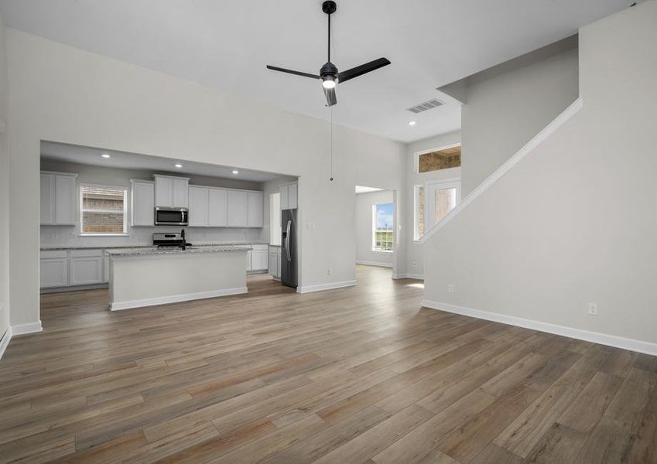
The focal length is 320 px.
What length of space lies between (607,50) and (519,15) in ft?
3.37

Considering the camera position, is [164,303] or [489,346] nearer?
[489,346]

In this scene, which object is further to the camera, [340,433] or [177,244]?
[177,244]

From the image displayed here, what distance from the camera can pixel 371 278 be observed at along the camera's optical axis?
26.4ft

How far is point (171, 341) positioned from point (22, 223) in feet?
7.55

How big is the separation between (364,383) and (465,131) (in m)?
5.09

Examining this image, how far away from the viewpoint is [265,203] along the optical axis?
9391 mm

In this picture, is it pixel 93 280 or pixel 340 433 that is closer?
pixel 340 433

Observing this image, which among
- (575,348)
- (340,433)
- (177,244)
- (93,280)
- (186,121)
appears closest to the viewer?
(340,433)

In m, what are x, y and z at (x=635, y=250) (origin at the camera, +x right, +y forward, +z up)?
(3.13, 3.24, -0.19)

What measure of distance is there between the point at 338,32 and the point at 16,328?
5058mm

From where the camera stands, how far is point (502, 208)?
4.20 meters

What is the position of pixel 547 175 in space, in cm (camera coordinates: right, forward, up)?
(263, 382, 68)

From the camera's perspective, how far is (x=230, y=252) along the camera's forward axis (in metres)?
6.06

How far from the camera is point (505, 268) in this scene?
416 centimetres

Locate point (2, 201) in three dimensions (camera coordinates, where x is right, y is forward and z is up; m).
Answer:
(-3.46, 3.38, 0.32)

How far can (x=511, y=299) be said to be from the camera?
13.5 feet

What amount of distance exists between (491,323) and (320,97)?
4.33 metres

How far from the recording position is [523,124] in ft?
17.1

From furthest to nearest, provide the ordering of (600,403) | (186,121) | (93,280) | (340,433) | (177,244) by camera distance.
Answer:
(177,244)
(93,280)
(186,121)
(600,403)
(340,433)

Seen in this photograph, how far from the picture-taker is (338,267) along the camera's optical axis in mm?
6871

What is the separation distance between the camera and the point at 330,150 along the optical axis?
6.72 m

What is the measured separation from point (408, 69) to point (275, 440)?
15.2 ft
